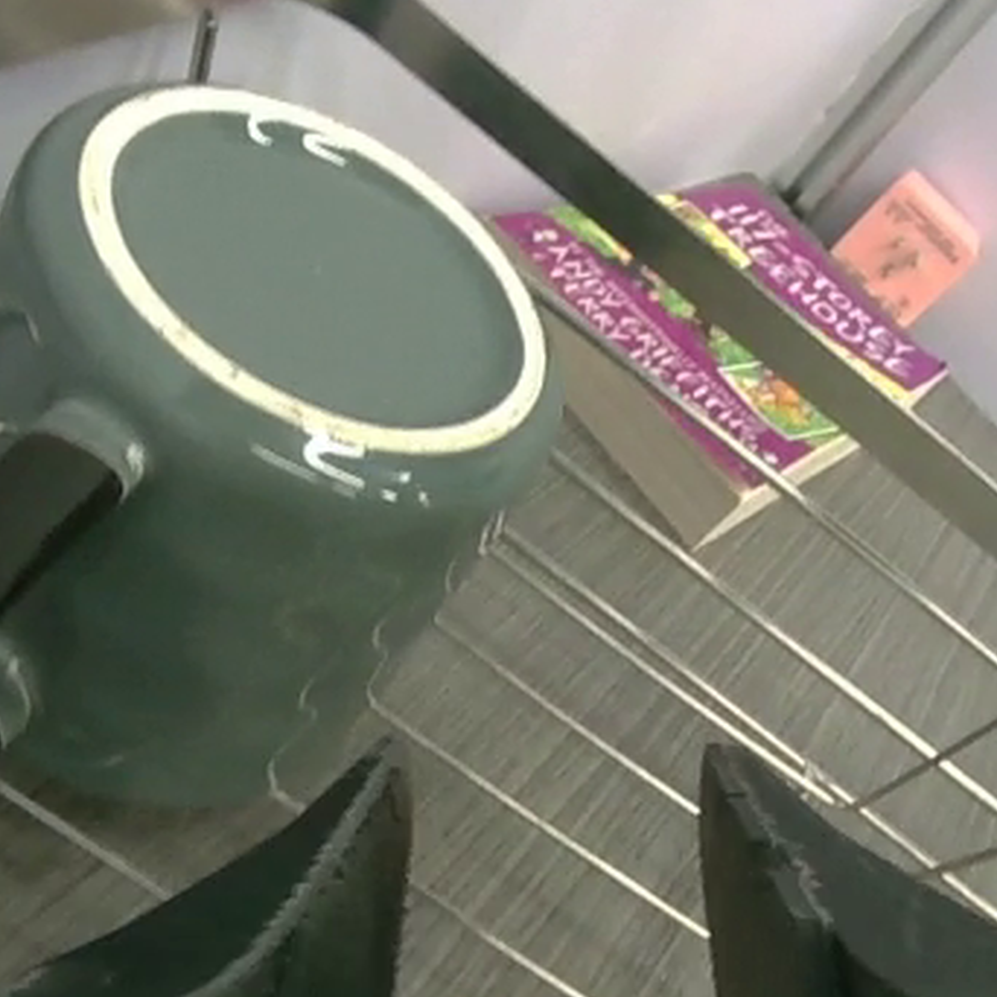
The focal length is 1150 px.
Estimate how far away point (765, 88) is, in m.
0.522
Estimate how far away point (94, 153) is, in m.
0.148
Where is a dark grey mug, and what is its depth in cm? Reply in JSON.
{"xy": [240, 470], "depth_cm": 13.7}
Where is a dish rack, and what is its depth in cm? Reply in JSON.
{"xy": [532, 126], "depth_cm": 23.5}
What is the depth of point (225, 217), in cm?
15.8
